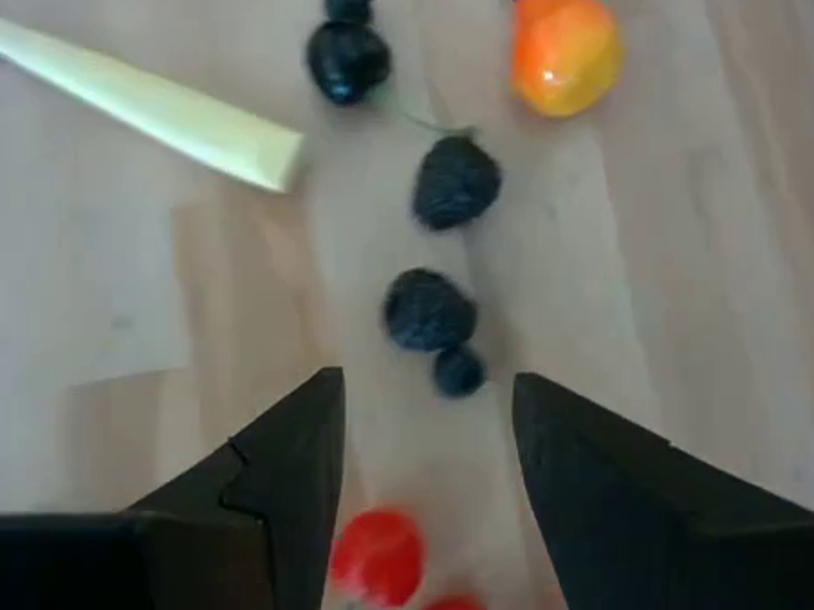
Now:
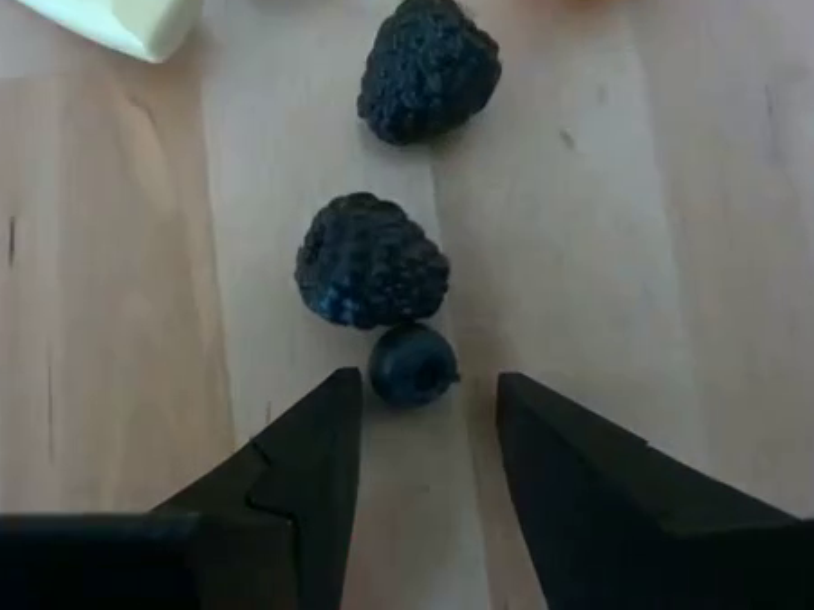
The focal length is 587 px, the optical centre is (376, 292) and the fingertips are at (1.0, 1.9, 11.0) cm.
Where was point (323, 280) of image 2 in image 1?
[401, 326]
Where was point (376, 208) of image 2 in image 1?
[430, 281]
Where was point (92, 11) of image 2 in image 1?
[244, 168]
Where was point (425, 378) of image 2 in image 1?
[467, 380]
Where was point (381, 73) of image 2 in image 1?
[427, 190]
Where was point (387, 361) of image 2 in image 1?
[442, 371]
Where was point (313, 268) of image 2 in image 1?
[393, 318]
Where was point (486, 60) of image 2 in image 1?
[494, 179]
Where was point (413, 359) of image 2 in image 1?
[459, 369]
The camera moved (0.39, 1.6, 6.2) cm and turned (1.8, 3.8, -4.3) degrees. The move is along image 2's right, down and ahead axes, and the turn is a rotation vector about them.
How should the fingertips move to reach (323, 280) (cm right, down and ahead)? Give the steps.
In image 1: (401, 326)
Lens distortion: small
With the camera's turn undone = (401, 326) rotated by (-1.8, -3.8, 4.3) degrees = (359, 345)
Shift in y = 345 − 280 = 65 px
Pixels from centre = 345 − 292 = 53 px
Depth = (focal length × move down − pixels from centre × move ahead) ÷ shift = (587 × 1.6 − 53 × 6.2) ÷ 65 = (939.2 − 328.6) ÷ 65 = 610.6 ÷ 65 = 9.4 cm
Right of the camera = (x − centre x) × depth ÷ focal length = (323 − 376) × 9.4 ÷ 587 = -0.8 cm
Down from the camera = (y − centre y) × depth ÷ focal length = (280 − 292) × 9.4 ÷ 587 = -0.2 cm
Offset = (right, down, depth) − fingertips = (-0.8, -0.2, 9.4) − (1.0, 1.9, 11.0) = (-1.8, -2.1, -1.6) cm
Between the fingers? no
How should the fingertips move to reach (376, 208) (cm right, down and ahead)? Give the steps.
In image 1: (430, 281)
Lens distortion: small
With the camera's turn undone = (430, 281) rotated by (-1.8, -3.8, 4.3) degrees = (391, 302)
Shift in y = 302 − 208 = 94 px
Pixels from centre = 302 − 292 = 10 px
Depth = (focal length × move down − pixels from centre × move ahead) ÷ shift = (587 × 1.6 − 10 × 6.2) ÷ 94 = (939.2 − 62) ÷ 94 = 877.2 ÷ 94 = 9.3 cm
Right of the camera = (x − centre x) × depth ÷ focal length = (376 − 376) × 9.3 ÷ 587 = 0.0 cm
Down from the camera = (y − centre y) × depth ÷ focal length = (208 − 292) × 9.3 ÷ 587 = -1.3 cm
Offset = (right, down, depth) − fingertips = (0.0, -1.3, 9.3) − (1.0, 1.9, 11.0) = (-1.0, -3.2, -1.7) cm
Between the fingers? no
